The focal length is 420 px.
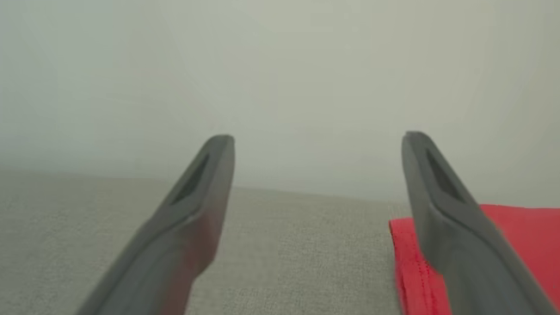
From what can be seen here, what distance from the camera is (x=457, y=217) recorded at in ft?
0.264

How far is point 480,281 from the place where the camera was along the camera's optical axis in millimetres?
69

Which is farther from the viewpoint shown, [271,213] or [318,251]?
[271,213]

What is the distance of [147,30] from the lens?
560 mm

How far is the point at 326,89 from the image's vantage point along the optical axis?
0.548m

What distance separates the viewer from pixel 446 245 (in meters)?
0.080

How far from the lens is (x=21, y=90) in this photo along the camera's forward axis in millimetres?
630

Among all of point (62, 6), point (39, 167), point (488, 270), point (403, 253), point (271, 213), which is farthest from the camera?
point (39, 167)

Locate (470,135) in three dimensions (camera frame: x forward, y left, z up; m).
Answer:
(0.537, -0.252, 0.029)

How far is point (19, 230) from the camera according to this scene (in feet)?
1.259

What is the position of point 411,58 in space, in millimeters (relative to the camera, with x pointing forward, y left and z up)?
(510, -164, 124)

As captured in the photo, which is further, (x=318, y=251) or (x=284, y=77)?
(x=284, y=77)

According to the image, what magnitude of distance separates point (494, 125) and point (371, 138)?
0.162 meters

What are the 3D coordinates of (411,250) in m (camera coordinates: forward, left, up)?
(0.291, -0.092, -0.065)

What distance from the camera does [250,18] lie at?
52.9 centimetres

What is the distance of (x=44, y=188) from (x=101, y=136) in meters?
0.201

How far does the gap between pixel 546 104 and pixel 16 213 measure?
59.0 centimetres

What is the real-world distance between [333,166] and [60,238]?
0.340 meters

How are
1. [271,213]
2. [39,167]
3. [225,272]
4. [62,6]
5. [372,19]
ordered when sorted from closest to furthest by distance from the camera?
[225,272] → [271,213] → [372,19] → [62,6] → [39,167]

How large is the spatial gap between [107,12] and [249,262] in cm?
39.4

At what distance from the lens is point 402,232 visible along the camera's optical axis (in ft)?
1.000

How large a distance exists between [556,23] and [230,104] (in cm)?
42.1

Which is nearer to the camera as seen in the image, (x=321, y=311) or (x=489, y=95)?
(x=321, y=311)
